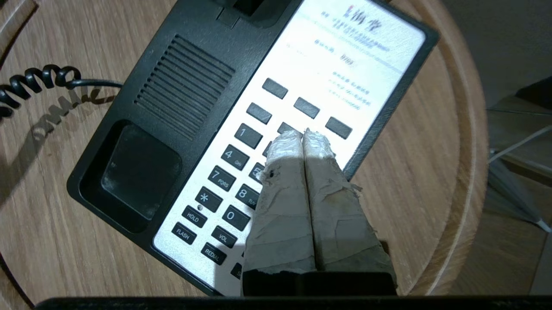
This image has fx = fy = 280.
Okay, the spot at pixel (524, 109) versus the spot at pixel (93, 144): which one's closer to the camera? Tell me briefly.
The spot at pixel (93, 144) is closer to the camera.
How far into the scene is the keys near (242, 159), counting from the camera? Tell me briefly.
About 16.4cm.
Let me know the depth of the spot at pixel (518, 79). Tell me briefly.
Roughly 44.4cm from the viewpoint.
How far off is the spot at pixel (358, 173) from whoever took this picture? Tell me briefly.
Estimated at 20.8cm.
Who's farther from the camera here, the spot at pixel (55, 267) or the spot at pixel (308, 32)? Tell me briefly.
The spot at pixel (55, 267), by depth.
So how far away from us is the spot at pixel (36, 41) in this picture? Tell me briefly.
Looks like 21.5cm.
